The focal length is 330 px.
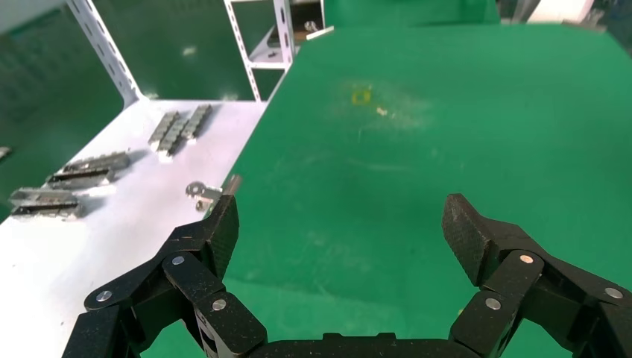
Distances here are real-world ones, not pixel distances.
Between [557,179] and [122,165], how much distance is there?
805 millimetres

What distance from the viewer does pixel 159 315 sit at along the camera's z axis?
102mm

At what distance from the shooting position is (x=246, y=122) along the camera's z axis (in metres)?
0.80

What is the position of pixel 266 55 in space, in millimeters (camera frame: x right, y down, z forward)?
(-312, -790, 2006)

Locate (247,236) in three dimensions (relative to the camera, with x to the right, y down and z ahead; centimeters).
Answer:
(-8.4, 6.4, 39.2)

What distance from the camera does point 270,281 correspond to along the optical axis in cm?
34.6

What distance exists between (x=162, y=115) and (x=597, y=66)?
0.96 m

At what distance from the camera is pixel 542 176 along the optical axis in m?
0.41

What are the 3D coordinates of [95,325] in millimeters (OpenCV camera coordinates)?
(-57, 37, 82)

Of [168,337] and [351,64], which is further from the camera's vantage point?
[351,64]

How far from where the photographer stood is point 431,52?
2.167 ft

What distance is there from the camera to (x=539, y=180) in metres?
0.41

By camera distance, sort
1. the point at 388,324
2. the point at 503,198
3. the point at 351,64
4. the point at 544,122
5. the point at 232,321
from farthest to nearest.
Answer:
the point at 351,64
the point at 544,122
the point at 503,198
the point at 388,324
the point at 232,321

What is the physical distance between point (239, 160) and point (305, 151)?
10.1 cm

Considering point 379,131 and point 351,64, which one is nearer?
point 379,131

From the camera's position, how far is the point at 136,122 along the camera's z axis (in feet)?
2.81

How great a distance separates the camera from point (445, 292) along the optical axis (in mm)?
319

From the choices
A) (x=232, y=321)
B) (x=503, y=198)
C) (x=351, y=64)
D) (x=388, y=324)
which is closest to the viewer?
(x=232, y=321)

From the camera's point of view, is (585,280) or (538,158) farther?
(538,158)

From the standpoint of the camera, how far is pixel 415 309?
30.9 centimetres

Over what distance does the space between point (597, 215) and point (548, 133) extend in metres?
0.15

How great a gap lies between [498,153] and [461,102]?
0.13m

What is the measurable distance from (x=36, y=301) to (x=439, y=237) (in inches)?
24.34
